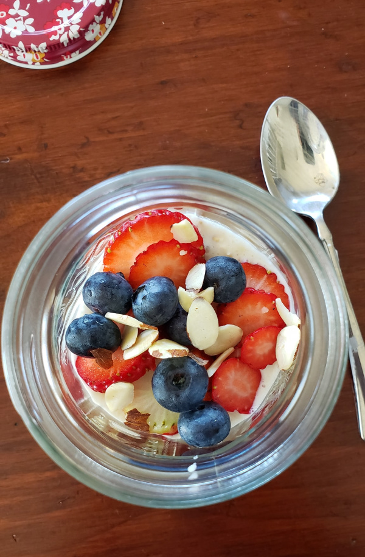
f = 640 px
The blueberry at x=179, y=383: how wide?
Around 17 mm
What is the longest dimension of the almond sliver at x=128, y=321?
Around 17 mm
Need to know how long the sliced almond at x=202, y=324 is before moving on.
Around 16 mm
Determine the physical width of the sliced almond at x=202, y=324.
Around 10 mm
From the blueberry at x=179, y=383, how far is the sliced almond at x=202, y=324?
Around 20 mm
